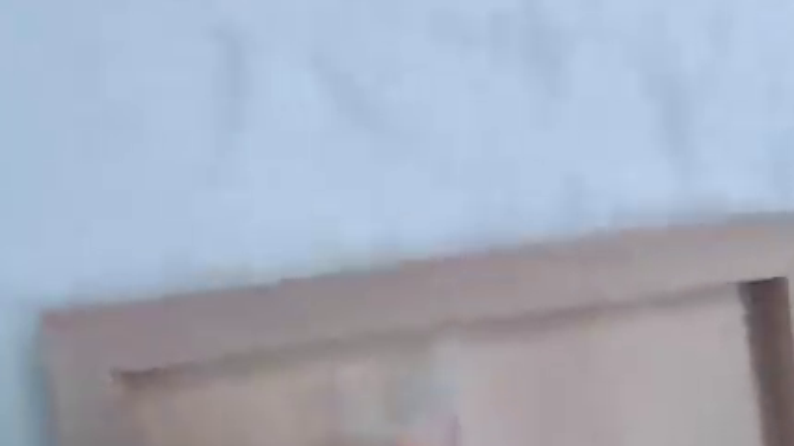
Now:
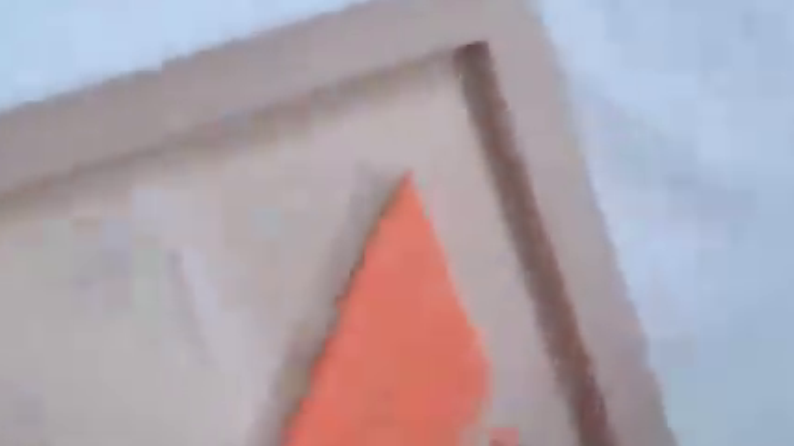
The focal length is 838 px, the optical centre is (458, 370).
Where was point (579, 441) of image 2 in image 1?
out of view
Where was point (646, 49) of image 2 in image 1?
out of view
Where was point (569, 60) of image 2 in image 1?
out of view
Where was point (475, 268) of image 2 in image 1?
out of view
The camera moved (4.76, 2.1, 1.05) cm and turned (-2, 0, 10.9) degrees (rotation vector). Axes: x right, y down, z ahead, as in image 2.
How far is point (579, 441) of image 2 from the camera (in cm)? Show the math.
In image 1: out of view, so can't triangulate
Depth ~ 14.3 cm
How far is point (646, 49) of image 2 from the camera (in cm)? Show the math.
In image 1: out of view, so can't triangulate
Depth ~ 14.4 cm
